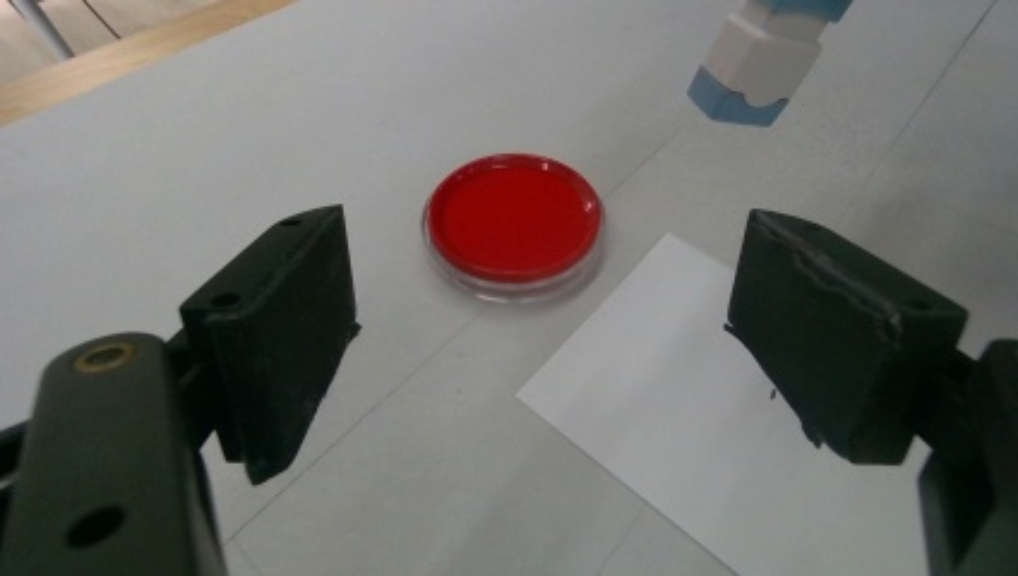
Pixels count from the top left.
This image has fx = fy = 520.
How wide must the gripper open to fit around the red lid? I need it in mm. Use a full sentence.
The red lid measures 76 millimetres across.

The small blue cap near [723, 104] from the white sheet near [651, 390], distance? I need it in mm. Use a full sentence.
The vector from the small blue cap near [723, 104] to the white sheet near [651, 390] has a length of 102 millimetres.

Which is further into the scene, the red lid or the white sheet? Use a full sentence.
Seen from the camera, of the red lid and the white sheet the further one is the red lid.

What's the camera depth reading for the small blue cap near [723, 104]? I need it in mm. Use a full sentence.
Relative to the camera, the small blue cap near [723, 104] sits at a depth of 137 millimetres.

